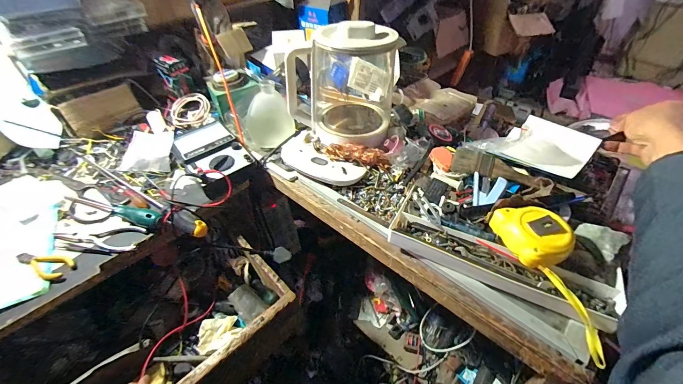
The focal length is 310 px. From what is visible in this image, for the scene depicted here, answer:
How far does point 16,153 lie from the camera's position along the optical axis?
62.2cm

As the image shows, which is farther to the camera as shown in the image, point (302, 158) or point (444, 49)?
point (444, 49)

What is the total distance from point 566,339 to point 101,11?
2.978ft

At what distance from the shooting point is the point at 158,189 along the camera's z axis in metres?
0.557

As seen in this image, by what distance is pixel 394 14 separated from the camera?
47.97 inches

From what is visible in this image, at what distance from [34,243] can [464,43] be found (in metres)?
1.613

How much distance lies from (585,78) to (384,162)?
1.903m

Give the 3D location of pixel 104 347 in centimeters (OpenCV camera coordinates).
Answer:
(-39.4, 25.9, 50.4)

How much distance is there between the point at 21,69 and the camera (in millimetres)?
588

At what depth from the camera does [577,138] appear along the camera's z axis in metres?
0.496

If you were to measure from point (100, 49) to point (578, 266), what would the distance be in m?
0.907

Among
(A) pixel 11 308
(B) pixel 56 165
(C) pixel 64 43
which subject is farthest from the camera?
(B) pixel 56 165

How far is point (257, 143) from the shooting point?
63.4 cm

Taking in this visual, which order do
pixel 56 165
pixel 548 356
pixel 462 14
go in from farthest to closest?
pixel 462 14 → pixel 56 165 → pixel 548 356

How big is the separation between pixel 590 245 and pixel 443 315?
0.394 meters

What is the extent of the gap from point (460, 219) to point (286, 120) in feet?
1.257

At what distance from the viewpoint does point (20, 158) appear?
62.6 centimetres

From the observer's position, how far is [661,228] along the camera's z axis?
1.001 feet

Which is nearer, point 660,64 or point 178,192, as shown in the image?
point 178,192

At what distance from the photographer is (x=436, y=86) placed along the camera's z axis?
0.751 meters

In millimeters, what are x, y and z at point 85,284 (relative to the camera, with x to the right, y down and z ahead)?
(-374, 135, 439)

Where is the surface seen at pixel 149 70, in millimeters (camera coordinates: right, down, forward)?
(-476, -300, 743)
